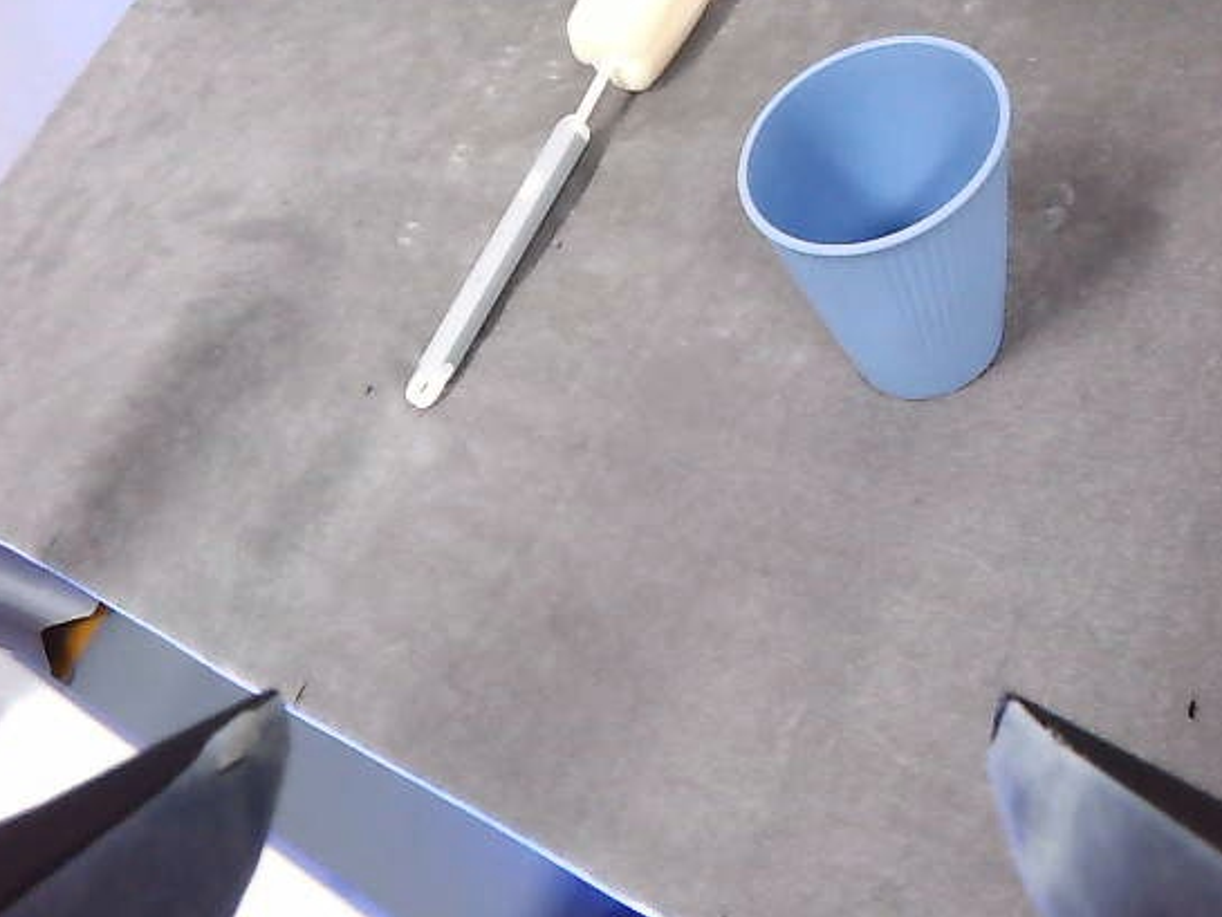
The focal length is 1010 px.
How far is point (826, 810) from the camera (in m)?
0.337
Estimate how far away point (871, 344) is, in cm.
35.0
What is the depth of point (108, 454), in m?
0.586
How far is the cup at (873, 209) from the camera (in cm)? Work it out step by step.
Physical size ≈ 11.7 cm
Edges: (873, 41), (873, 384)
Apparent size = 384 − 41 = 343 px
Distance = focal length × physical size ÷ apparent size = 1010 × 11.7 ÷ 343 = 34.5 cm
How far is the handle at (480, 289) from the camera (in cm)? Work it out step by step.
Physical size ≈ 17.0 cm
Edges: (414, 405), (580, 117)
Apparent size = √((580 − 414)² + (405 − 117)²) = 332 px
Distance = focal length × physical size ÷ apparent size = 1010 × 17.0 ÷ 332 = 51.7 cm
